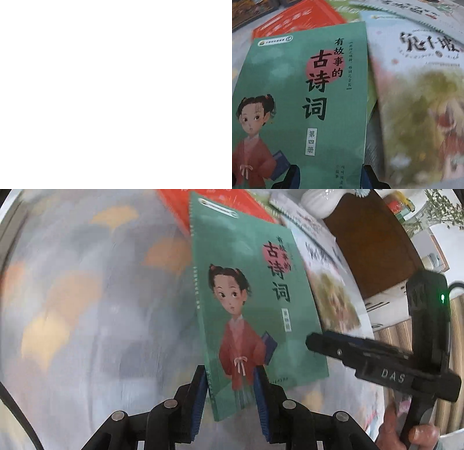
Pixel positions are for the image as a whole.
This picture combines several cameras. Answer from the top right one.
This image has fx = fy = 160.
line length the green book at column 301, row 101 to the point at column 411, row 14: 8 in
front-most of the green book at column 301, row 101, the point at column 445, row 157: the point at column 445, row 157
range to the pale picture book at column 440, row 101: 5 in
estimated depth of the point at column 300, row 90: 6 in
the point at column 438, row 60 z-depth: 6 in
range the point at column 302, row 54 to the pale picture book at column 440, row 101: 6 in
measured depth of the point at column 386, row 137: 5 in
